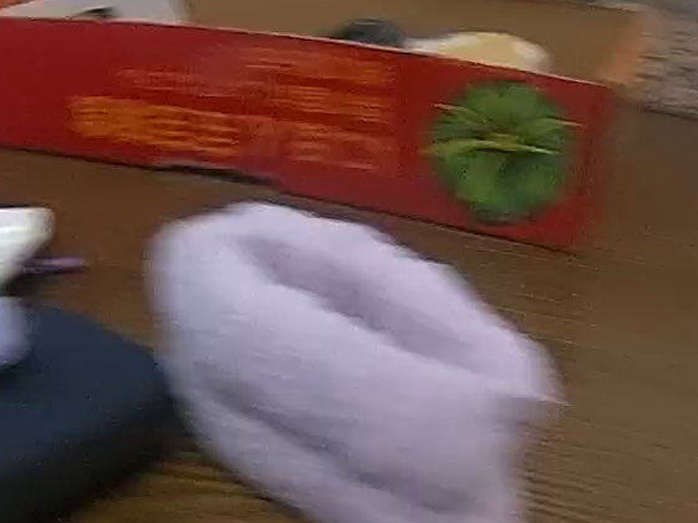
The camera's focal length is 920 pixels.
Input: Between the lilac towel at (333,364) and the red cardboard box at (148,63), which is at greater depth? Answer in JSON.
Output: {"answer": "red cardboard box"}
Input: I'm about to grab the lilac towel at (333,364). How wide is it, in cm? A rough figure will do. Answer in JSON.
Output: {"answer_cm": 6}
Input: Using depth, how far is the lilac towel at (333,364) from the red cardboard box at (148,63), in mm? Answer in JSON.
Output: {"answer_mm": 250}
